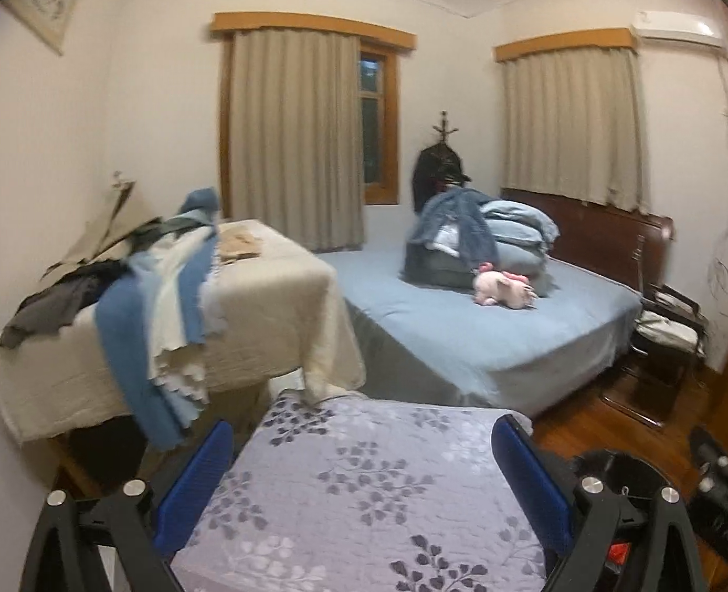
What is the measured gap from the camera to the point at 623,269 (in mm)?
1851

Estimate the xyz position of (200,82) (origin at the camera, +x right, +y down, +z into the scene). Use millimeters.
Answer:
(-1300, -1765, 1932)

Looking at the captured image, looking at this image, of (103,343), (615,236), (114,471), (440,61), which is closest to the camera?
(103,343)

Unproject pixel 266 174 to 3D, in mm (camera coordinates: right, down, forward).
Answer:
(-774, -995, 2389)

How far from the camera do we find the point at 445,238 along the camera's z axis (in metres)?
1.62

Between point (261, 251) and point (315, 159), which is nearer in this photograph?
point (261, 251)

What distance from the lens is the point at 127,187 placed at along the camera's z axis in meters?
0.81

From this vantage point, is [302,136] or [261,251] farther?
[302,136]

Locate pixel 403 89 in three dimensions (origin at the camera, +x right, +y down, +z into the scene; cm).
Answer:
(38.1, -203.0, 266.6)

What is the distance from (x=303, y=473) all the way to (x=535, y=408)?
100.8cm

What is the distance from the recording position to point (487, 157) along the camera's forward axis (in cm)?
306.7

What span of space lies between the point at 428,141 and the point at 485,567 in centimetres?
329.3

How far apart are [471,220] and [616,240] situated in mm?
1417

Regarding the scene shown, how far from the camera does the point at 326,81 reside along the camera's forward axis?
228.6 cm

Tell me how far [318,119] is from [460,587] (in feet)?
9.46

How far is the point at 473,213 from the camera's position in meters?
1.61

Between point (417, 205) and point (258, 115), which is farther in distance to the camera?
point (417, 205)

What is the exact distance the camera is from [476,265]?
1.56 meters

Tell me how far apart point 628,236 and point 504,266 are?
52.71 inches

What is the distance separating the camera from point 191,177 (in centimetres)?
218.4

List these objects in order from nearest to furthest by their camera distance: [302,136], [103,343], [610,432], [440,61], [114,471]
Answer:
[103,343] → [114,471] → [610,432] → [302,136] → [440,61]

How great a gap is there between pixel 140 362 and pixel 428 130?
315.5 cm

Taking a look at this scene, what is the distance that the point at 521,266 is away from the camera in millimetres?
1527
